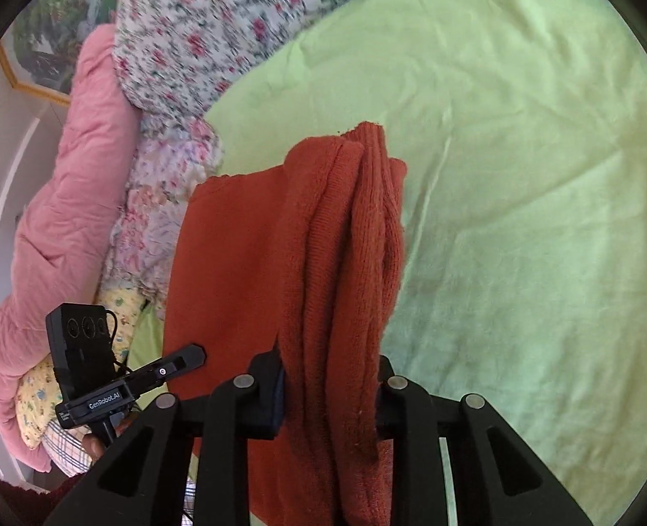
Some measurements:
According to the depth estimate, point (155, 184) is 45.9 centimeters from the camera.
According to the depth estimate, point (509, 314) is 11.4 centimeters from the camera.
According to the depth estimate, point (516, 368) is 10.4 centimeters from the camera.
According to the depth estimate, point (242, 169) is 37.5 centimeters from the camera.
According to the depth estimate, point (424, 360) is 13.6 centimeters from the camera.
